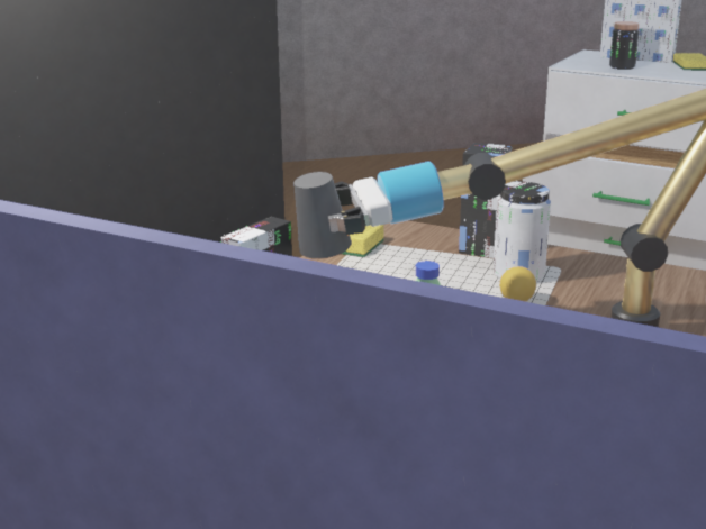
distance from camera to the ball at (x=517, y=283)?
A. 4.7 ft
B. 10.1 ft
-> A
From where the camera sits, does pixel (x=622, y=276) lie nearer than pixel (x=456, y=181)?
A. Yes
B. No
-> B
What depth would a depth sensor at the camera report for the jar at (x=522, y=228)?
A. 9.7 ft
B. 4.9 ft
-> B
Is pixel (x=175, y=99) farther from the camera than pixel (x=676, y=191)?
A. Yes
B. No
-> A
